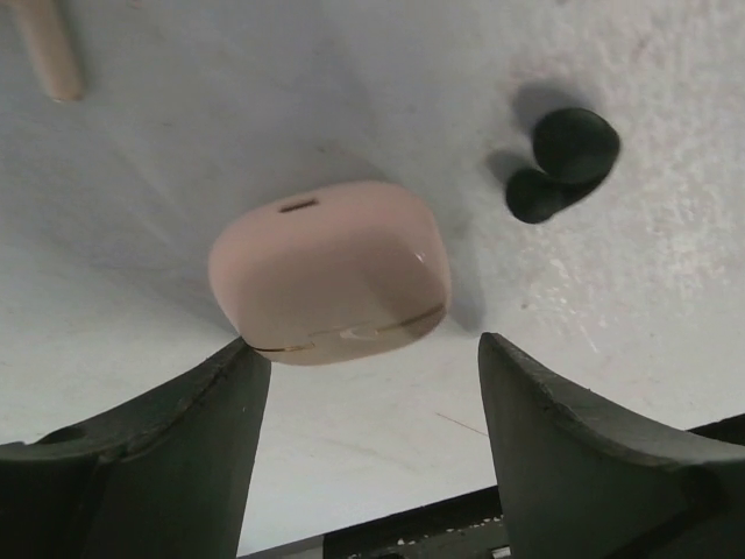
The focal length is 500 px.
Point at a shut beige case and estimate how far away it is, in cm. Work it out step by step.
Location: (332, 270)
Edges: (218, 301), (444, 249)
Apparent span = √((444 − 218)² + (301 − 249)²) = 232 px
Real span ≈ 5.2 cm
Depth = focal length × real span / apparent span = 500 × 5.2 / 232 = 11.2 cm
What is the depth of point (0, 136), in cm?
10.2
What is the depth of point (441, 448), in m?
0.20
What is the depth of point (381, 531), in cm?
27.1
